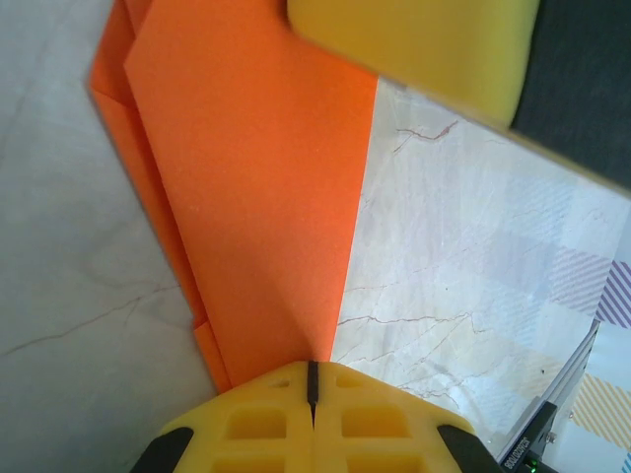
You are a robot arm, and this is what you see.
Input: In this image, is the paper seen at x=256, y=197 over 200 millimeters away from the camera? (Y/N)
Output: N
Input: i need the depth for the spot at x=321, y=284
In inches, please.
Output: 3.4 inches
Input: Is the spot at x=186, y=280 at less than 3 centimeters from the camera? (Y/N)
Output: N
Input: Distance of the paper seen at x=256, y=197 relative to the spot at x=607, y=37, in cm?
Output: 5.0 centimeters
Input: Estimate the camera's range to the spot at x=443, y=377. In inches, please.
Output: 6.4 inches
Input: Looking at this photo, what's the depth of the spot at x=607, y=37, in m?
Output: 0.037 meters
